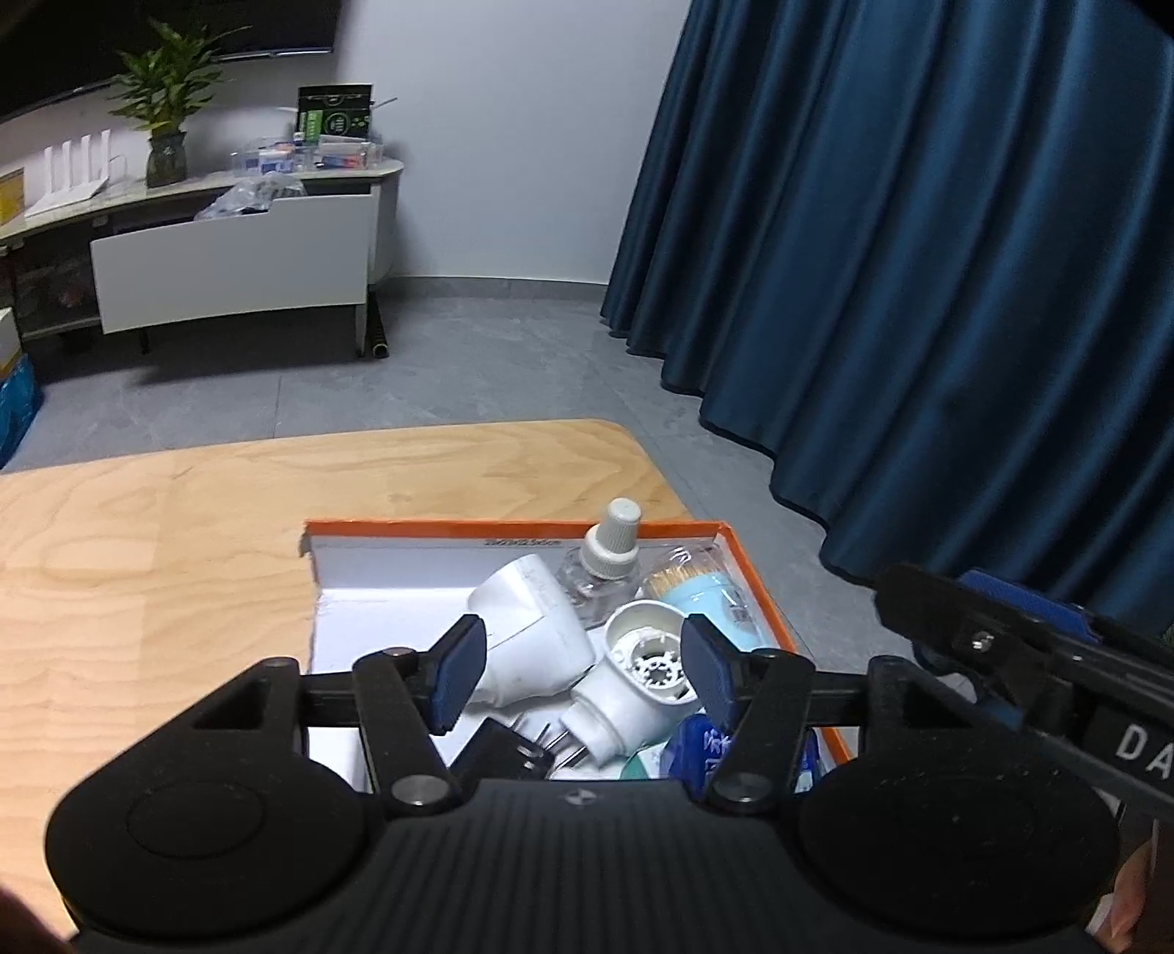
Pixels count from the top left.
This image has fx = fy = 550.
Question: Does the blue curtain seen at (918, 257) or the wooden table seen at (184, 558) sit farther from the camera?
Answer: the blue curtain

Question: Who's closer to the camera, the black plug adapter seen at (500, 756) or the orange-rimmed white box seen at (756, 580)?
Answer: the black plug adapter

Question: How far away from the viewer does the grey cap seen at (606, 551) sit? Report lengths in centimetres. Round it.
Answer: 26 cm

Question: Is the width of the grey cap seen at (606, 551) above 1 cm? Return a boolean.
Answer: true

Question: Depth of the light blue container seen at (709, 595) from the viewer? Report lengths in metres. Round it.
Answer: 0.26 m

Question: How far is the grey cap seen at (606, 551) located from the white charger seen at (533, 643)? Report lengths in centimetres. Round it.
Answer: 6 cm

